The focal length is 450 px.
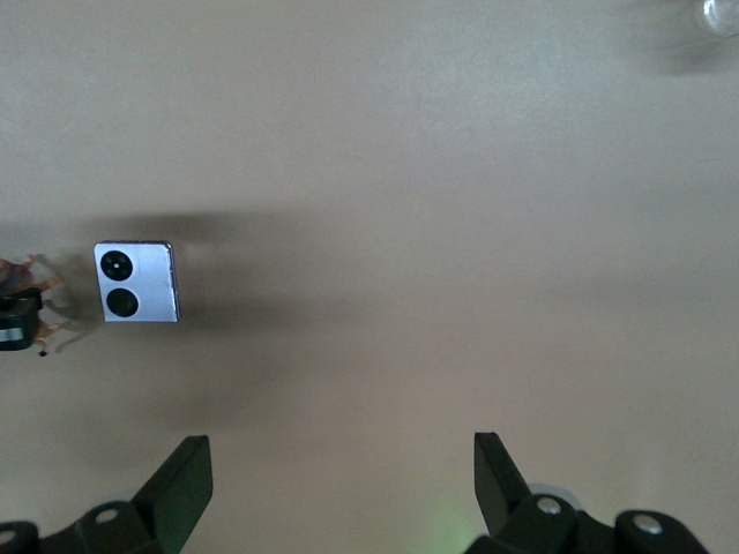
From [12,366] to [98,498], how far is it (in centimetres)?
19.3

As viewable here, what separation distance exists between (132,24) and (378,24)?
223 mm

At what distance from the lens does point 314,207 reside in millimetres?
453

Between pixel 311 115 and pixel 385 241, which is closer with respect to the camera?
pixel 311 115

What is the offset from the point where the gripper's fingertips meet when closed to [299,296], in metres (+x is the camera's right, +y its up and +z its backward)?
(-0.067, 0.041, -0.316)

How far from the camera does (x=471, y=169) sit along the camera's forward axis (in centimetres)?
44.8

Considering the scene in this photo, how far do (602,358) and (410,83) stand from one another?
0.37m

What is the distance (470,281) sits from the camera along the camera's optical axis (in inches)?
18.96

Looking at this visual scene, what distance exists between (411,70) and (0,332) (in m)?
0.44

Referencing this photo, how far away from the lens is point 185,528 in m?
0.13

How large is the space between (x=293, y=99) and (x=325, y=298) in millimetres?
201

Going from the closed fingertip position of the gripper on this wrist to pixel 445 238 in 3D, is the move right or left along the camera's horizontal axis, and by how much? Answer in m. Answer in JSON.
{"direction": "right", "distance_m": 0.087}

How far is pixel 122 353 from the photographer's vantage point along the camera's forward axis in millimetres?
492

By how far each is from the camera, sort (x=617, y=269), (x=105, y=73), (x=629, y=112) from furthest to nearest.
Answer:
(x=617, y=269), (x=629, y=112), (x=105, y=73)

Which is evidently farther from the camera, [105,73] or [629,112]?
[629,112]

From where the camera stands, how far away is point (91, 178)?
436 millimetres

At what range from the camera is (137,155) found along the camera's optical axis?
43.2cm

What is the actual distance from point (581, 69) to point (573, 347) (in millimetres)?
294

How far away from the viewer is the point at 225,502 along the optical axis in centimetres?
55.6

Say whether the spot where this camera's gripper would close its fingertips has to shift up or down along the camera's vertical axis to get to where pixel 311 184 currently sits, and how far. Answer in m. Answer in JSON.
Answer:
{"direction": "up", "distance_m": 0.154}

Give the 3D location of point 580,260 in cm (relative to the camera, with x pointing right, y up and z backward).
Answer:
(22.4, 2.0, -47.9)

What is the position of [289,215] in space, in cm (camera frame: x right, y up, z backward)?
(-8.4, 6.5, -45.4)

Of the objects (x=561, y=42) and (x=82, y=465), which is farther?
(x=82, y=465)

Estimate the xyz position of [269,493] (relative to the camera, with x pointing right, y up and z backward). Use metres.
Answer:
(-0.128, -0.268, -0.554)

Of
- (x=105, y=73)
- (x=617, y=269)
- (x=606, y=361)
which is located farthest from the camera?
(x=606, y=361)

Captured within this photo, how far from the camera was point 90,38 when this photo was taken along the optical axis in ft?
1.32

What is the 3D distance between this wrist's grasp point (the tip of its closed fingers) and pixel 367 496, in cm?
45.1
